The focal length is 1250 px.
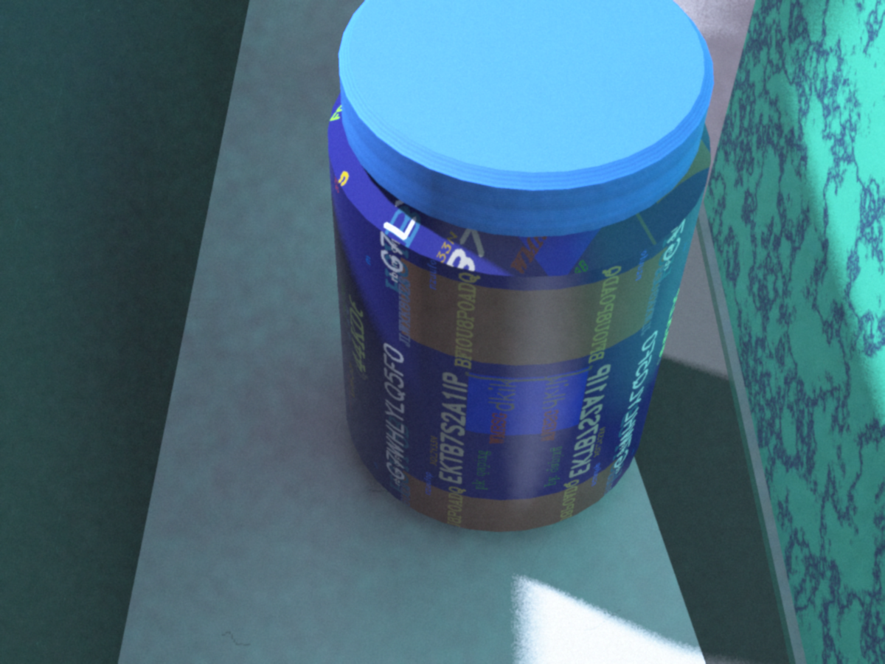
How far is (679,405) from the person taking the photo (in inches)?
12.35

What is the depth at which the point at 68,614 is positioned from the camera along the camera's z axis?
0.229 meters

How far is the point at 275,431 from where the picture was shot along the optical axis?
0.999 feet

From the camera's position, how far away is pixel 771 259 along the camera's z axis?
1.198 metres

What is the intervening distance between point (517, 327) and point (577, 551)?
0.082m

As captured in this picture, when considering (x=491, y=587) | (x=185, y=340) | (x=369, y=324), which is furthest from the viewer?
(x=185, y=340)

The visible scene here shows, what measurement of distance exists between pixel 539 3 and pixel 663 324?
0.068m

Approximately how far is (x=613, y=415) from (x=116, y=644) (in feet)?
0.380

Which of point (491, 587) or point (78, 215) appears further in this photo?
point (491, 587)

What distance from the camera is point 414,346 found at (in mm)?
238

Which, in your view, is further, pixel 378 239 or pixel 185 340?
pixel 185 340

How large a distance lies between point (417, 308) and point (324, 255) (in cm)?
11.7

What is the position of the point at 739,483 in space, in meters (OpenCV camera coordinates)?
(0.071, 0.036, 0.300)

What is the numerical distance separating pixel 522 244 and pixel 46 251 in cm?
8.0

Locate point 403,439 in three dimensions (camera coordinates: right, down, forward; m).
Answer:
(-0.008, 0.023, 0.265)

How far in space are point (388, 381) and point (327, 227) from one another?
10.5 centimetres

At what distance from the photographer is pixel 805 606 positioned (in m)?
1.103

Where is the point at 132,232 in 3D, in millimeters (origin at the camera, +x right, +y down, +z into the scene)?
(-66, -21, 267)

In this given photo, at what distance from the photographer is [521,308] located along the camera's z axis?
220mm

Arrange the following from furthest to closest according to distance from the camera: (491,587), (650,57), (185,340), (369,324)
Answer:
(185,340) > (491,587) > (369,324) > (650,57)

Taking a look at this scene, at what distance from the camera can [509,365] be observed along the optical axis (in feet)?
0.765

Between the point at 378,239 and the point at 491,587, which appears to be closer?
the point at 378,239

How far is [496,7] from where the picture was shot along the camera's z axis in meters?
0.228
